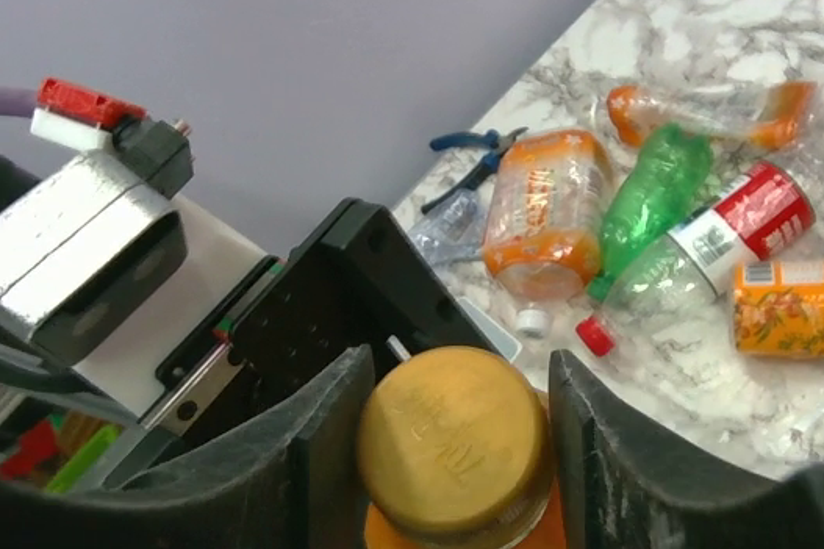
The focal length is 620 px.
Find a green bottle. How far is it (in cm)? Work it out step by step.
Position in the image: (657, 194)
Endpoints: (599, 301), (690, 135)
Span in pixels = sqrt((690 - 599)^2 + (301 - 135)^2) = 189 px
Actual span ≈ 15.6 cm
Distance from the camera = focal length * actual span / span in pixels = 620 * 15.6 / 189 = 51.2 cm
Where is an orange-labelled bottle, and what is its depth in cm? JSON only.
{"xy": [555, 174], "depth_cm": 55.0}
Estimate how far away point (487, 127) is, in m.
0.748
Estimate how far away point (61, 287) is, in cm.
12.5
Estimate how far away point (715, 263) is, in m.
0.443
